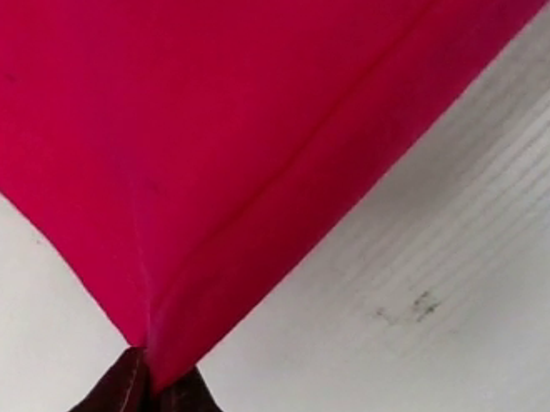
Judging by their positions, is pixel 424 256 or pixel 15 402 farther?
pixel 15 402

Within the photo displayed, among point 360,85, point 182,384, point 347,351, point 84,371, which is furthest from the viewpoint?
point 84,371

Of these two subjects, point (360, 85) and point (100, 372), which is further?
point (100, 372)

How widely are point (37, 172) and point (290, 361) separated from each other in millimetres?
97

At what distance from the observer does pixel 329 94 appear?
0.548ft

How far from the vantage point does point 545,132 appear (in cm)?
17.0

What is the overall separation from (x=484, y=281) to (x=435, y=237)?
0.018 meters

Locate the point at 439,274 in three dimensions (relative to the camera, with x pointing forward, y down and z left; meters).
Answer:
(0.186, 0.019, -0.045)

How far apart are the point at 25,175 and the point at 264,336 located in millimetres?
88

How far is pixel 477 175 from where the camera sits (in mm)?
176

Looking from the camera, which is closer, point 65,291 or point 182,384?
point 182,384

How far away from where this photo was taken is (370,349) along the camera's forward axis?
198mm

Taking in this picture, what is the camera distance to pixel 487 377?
194 millimetres

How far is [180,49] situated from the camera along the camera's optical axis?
6.69 inches

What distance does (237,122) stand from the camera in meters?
0.172

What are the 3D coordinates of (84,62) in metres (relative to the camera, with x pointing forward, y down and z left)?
(0.176, -0.039, 0.052)

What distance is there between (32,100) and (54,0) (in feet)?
0.093

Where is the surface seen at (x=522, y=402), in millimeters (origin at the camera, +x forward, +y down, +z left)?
(195, 58, -72)

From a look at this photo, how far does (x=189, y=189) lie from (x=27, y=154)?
0.177 ft

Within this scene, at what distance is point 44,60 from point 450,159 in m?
0.111

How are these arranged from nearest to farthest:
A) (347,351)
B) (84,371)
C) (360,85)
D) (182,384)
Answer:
(182,384)
(360,85)
(347,351)
(84,371)

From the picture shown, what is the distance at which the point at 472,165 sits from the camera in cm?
17.5

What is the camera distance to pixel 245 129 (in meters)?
0.172
